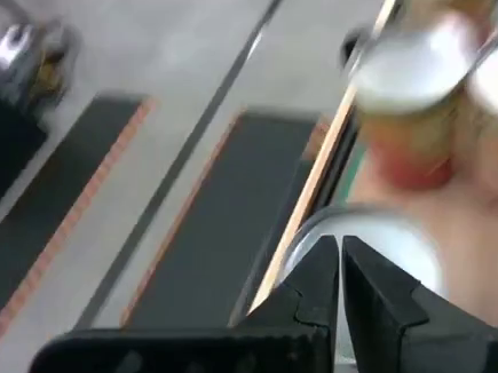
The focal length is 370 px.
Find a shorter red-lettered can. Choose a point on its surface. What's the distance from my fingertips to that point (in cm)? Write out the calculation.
Where the fingertips would meet: at (340, 251), depth ≈ 11.0 cm
Shorter red-lettered can: at (415, 63), depth ≈ 20.9 cm
Forward = object depth - fingertip depth = 20.9 - 11.0 = 9.9 cm
Right of the fingertips ≈ 5.2 cm
Down from the fingertips ≈ -8.9 cm
Total distance = sqrt(forward^2 + right^2 + down^2) = sqrt(9.9^2 + 5.2^2 + (-8.9)^2) = 14.3 cm
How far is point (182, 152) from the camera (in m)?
1.784
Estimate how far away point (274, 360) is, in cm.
3.5
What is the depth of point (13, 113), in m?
1.972
